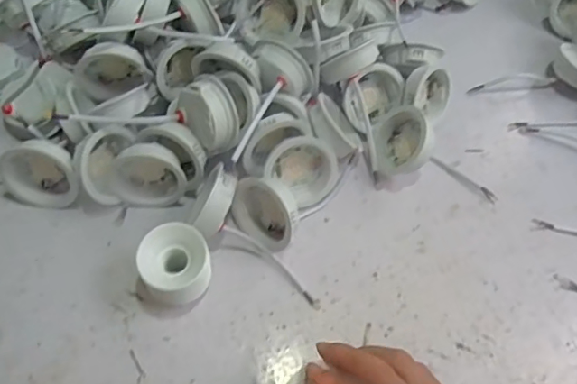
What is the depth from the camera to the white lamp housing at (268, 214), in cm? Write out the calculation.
Edge pixels: (272, 178), (272, 251)
Physical span across the line of sight ≈ 6.6 cm
Apparent span = 251 − 178 = 73 px
Focal length ≈ 510 px
Distance = focal length × physical span / apparent span = 510 × 6.6 / 73 = 46.1 cm
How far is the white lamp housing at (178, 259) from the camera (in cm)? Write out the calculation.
Edge pixels: (173, 221), (173, 307)
Physical span across the line of sight ≈ 7.4 cm
Apparent span = 307 − 221 = 86 px
Distance = focal length × physical span / apparent span = 510 × 7.4 / 86 = 43.9 cm
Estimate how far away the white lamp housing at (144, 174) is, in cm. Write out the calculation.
Edge pixels: (109, 178), (186, 178)
Physical span across the line of sight ≈ 7.3 cm
Apparent span = 186 − 109 = 77 px
Distance = focal length × physical span / apparent span = 510 × 7.3 / 77 = 48.4 cm
